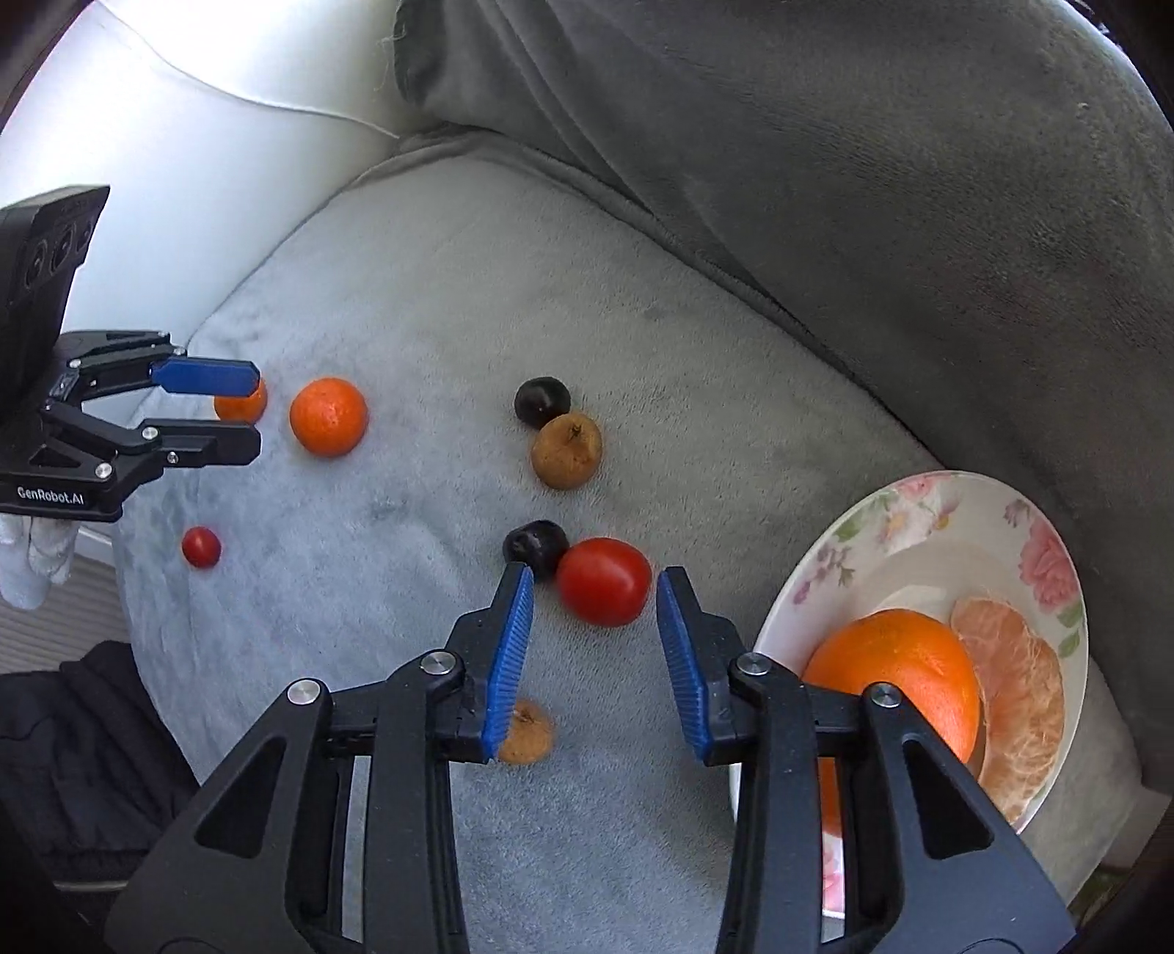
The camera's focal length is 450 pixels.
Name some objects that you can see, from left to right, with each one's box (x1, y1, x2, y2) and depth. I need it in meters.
1. orange fruit: [289, 377, 368, 457]; 0.187 m
2. brown round fruit: [497, 699, 555, 765]; 0.132 m
3. black round fruit: [502, 520, 569, 582]; 0.157 m
4. black round fruit: [514, 376, 571, 429]; 0.181 m
5. brown round fruit: [531, 412, 603, 490]; 0.166 m
6. red cherry tomato: [556, 537, 652, 627]; 0.144 m
7. orange fruit: [803, 609, 981, 834]; 0.092 m

